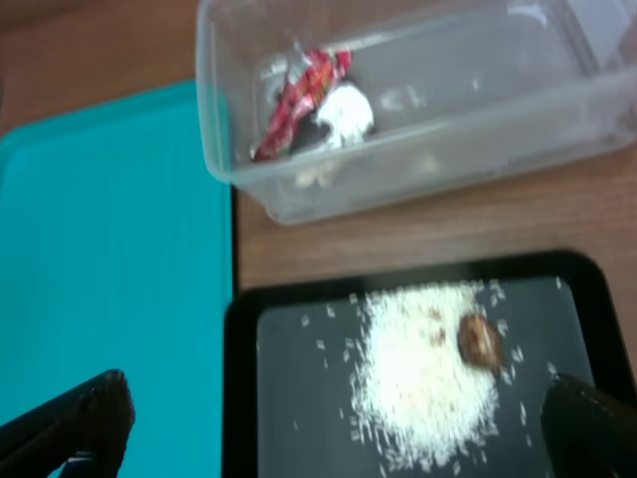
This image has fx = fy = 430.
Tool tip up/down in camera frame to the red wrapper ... up
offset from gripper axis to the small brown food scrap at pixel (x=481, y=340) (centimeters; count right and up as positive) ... [10.0, -11.6]
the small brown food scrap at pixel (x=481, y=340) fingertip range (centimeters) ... 22.8
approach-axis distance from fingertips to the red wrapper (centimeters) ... 34.0
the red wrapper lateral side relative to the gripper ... left
